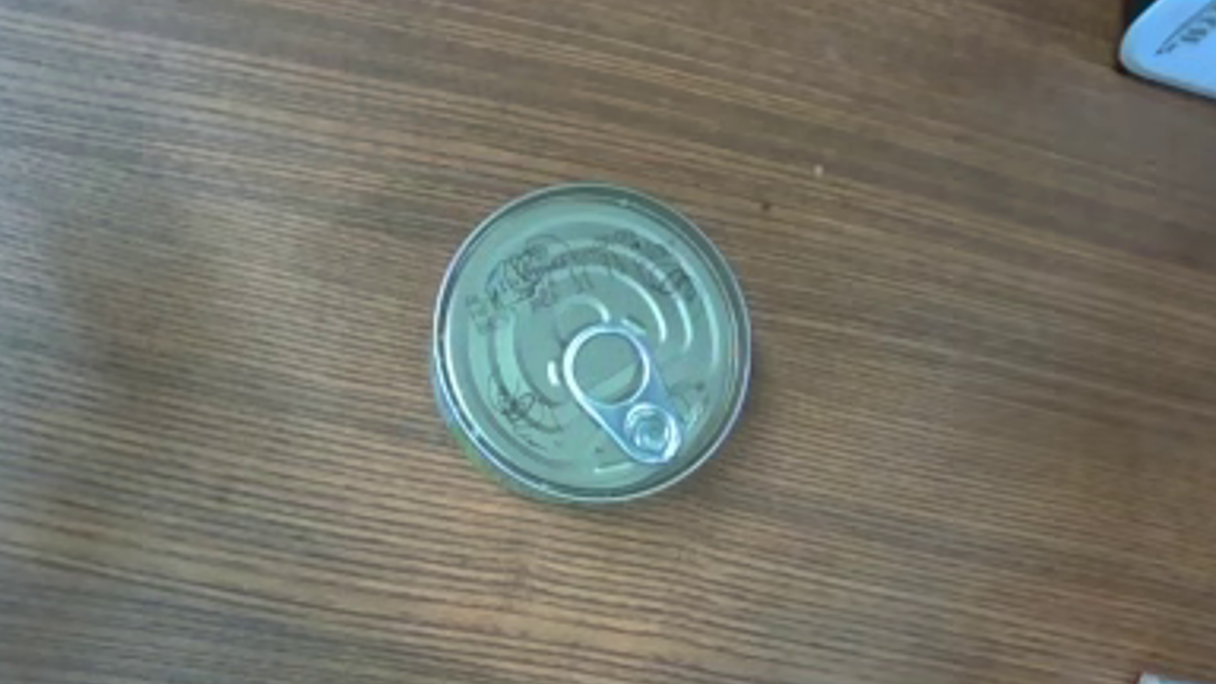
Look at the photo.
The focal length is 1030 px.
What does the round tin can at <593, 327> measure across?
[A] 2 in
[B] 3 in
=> B
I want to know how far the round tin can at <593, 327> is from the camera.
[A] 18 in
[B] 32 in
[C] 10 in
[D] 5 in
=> C
